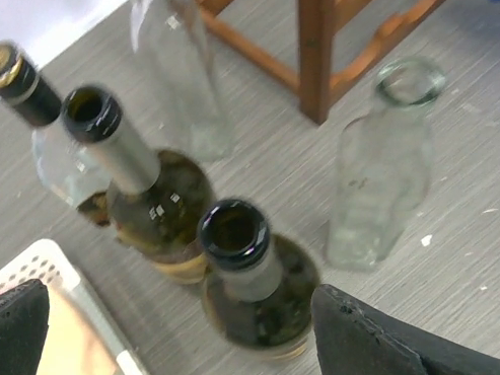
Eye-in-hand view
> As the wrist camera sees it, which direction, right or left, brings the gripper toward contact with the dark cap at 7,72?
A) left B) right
A) left
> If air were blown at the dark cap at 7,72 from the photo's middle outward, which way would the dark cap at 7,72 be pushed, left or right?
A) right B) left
B) left
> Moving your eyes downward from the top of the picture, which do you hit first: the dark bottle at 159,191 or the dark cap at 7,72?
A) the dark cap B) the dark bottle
A) the dark cap
